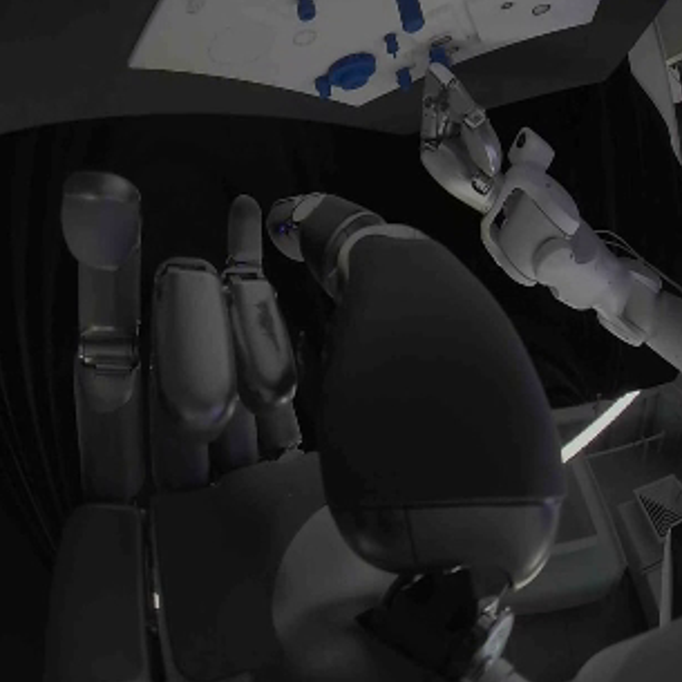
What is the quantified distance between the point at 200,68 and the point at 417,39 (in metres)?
0.238

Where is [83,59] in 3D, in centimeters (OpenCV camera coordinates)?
(-20.3, -17.3, 13.2)

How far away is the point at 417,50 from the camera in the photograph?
28.6cm

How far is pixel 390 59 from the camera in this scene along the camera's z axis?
307 millimetres

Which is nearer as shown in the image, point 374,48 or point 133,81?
point 133,81

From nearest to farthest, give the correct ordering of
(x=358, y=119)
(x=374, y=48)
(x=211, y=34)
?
(x=211, y=34)
(x=374, y=48)
(x=358, y=119)

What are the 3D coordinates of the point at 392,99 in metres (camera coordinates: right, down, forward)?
(0.106, -0.354, 0.477)

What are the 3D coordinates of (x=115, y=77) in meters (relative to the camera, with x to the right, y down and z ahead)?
(-0.204, -0.187, 0.173)

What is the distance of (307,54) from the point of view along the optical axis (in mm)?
255

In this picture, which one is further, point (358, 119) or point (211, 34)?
point (358, 119)

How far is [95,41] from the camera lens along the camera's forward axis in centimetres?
12.3

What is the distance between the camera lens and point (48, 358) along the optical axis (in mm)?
635

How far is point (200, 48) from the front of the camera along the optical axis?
0.185 m

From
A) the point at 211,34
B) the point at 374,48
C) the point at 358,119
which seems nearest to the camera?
the point at 211,34

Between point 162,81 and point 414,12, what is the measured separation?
0.248 meters

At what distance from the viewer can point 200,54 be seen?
194 mm

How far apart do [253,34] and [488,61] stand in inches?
15.05

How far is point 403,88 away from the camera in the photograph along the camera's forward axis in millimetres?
355

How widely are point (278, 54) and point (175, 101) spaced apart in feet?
0.445

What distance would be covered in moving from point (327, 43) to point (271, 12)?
88mm

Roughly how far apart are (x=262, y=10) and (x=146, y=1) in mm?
92

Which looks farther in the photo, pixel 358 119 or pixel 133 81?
pixel 358 119

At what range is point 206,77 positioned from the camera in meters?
0.242
